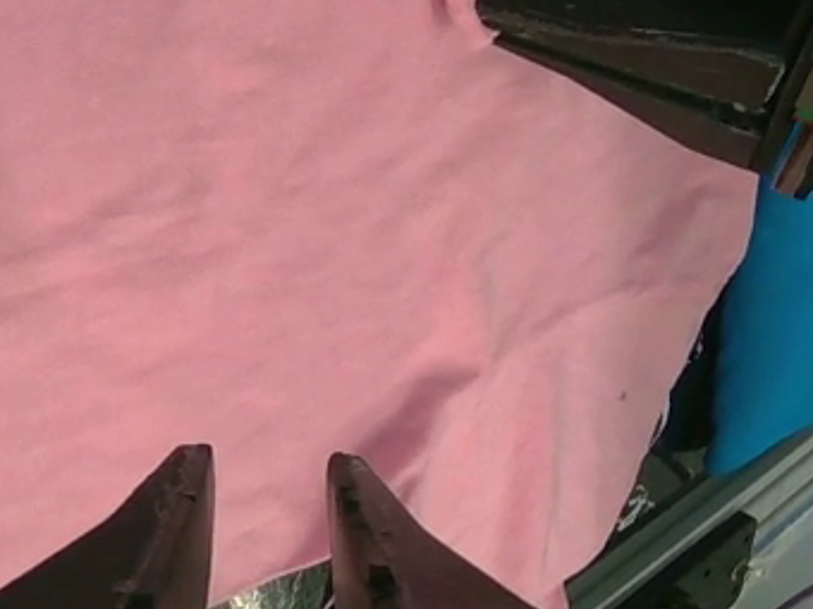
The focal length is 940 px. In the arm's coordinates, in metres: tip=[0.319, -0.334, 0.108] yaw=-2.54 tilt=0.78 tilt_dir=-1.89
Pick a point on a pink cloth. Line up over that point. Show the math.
Pink cloth: pixel (3, 132)
Going straight down, the gripper lands at: (25, 300)
Offset right in the picture ~ -0.001 m
Offset up in the picture ~ 0.039 m
Picture right, in the arm's axes = (cos(yaw), sin(yaw)) = (cos(-2.54), sin(-2.54)) = (-0.824, -0.566)
Picture up, in the arm's axes = (-sin(yaw), cos(yaw)) = (0.566, -0.824)
Move = offset right * picture right + offset up * picture up = -0.001 * (-0.824, -0.566) + 0.039 * (0.566, -0.824) = (0.023, -0.032) m
New position = tip + move = (0.319, -0.334) + (0.023, -0.032) = (0.342, -0.366) m
Distance to move = sqrt(0.023**2 + (-0.032)**2) = 0.039 m
Already lined up (within 0.02 m)? 0.039 >= 0.02, so no
